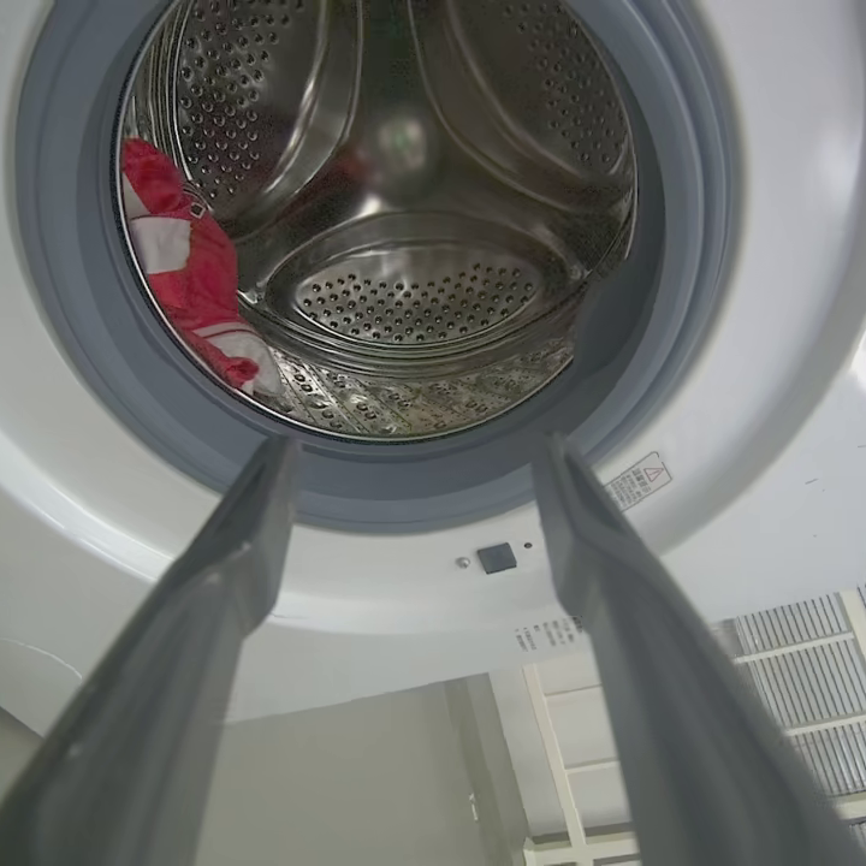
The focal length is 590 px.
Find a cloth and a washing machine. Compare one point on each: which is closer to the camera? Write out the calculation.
Cloth: at (184, 250), depth: about 45.0 cm
Washing machine: at (569, 206), depth: about 62.5 cm
Depths: 45.0 < 62.5
Closer: cloth
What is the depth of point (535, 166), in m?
0.603
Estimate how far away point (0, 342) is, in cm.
31.6
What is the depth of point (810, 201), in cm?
26.6
